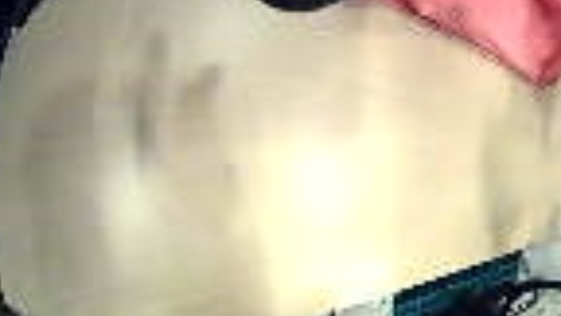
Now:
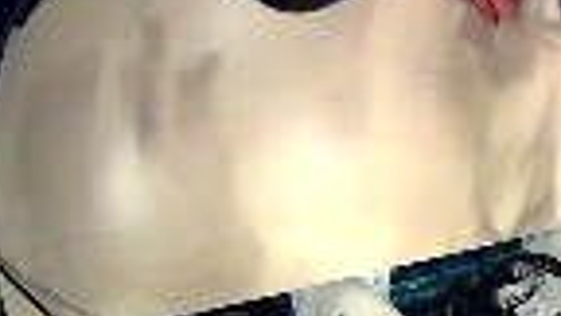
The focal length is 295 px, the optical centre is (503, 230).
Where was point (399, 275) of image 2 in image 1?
[402, 296]
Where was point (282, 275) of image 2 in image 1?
[292, 306]
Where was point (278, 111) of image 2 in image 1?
[276, 155]
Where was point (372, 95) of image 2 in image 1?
[366, 131]
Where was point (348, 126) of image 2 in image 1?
[345, 163]
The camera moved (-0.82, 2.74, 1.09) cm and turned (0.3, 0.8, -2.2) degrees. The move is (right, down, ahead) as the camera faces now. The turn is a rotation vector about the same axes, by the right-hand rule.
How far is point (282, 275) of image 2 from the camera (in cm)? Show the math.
Match in image 1: (292, 306)
Lens distortion: too large to triangulate
Estimated depth ~ 24.3 cm
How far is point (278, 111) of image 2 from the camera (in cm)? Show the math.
Match in image 1: (276, 155)
Lens distortion: too large to triangulate
Estimated depth ~ 19.2 cm
